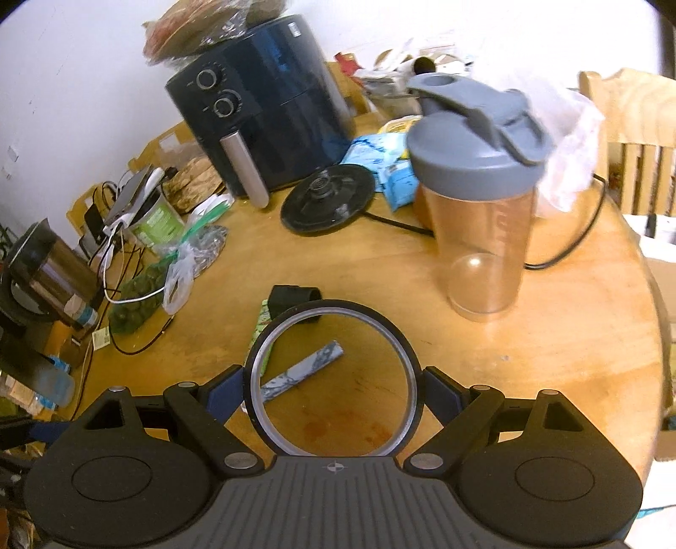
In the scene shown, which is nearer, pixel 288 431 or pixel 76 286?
pixel 288 431

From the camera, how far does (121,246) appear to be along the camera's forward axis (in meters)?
0.743

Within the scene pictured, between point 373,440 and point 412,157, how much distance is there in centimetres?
21.8

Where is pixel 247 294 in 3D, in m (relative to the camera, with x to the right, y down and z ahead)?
(-0.115, 0.000, 0.411)

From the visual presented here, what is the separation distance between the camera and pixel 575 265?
0.260m

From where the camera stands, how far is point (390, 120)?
0.506 meters

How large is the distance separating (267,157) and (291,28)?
22.2 cm

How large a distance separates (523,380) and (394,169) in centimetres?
30.7

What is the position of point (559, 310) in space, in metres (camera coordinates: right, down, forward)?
(0.212, 0.015, 0.244)

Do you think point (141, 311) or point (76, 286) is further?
point (76, 286)

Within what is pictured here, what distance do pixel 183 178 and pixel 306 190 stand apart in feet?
1.422

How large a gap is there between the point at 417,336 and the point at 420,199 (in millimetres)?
155

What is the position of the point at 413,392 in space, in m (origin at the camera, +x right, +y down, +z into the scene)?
(0.034, 0.042, 0.128)

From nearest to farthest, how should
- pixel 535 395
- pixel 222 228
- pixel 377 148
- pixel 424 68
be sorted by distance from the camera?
1. pixel 535 395
2. pixel 424 68
3. pixel 377 148
4. pixel 222 228

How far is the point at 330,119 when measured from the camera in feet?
1.534

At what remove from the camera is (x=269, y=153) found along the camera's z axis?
467mm

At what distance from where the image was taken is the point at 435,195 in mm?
183

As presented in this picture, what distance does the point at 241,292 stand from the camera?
419mm

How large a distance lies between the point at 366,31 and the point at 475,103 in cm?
63.2

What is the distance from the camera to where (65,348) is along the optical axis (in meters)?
0.472

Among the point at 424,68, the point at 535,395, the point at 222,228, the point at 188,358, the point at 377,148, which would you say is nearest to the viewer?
the point at 535,395

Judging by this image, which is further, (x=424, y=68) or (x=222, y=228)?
(x=222, y=228)

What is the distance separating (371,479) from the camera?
0.052 m
